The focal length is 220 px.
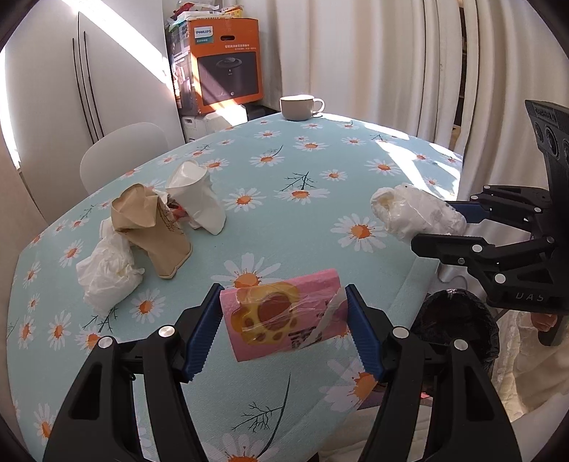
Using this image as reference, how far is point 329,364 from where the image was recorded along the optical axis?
13.7 cm

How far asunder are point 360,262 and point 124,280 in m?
0.221

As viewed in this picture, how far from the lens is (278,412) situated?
112 millimetres

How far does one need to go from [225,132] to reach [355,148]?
13.88 inches

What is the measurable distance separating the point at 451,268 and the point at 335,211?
103.7 centimetres

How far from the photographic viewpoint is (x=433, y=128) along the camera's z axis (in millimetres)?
674

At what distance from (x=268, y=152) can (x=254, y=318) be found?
37.4 centimetres

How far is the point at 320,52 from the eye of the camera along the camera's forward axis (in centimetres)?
80.0

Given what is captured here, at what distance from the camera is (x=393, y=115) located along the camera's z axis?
2.659 feet

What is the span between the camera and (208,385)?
0.414ft

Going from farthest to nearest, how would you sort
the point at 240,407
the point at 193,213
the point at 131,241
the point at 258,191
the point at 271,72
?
1. the point at 271,72
2. the point at 258,191
3. the point at 193,213
4. the point at 131,241
5. the point at 240,407

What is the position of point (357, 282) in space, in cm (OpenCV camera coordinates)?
(6.5, 4.6, 18.9)

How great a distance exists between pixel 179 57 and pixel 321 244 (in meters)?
1.232

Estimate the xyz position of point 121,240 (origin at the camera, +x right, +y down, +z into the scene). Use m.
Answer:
(-0.151, 0.008, 0.169)

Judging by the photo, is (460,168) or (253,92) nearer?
(460,168)

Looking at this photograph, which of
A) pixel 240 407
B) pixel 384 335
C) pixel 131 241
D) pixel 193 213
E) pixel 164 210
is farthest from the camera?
pixel 193 213

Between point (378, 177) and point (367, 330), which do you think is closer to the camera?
point (367, 330)

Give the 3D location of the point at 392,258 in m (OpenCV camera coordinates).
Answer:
(0.109, 0.028, 0.207)

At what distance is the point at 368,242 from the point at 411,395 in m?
0.192

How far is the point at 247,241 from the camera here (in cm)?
23.6

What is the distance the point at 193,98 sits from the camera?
912 mm

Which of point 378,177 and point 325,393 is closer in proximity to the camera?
point 325,393

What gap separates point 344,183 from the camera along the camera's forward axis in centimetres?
31.8
